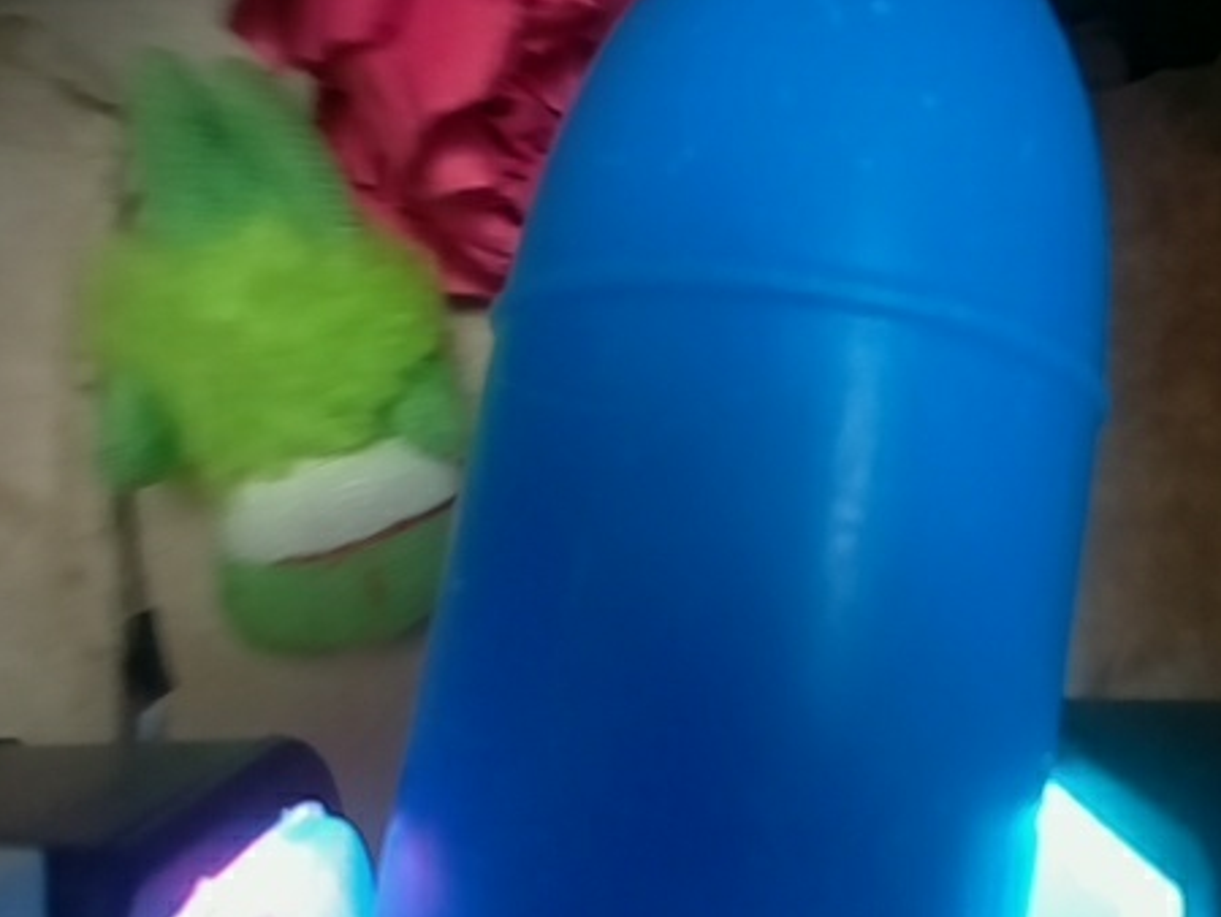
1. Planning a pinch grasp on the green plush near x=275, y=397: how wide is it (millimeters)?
46
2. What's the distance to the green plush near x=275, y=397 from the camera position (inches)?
4.2
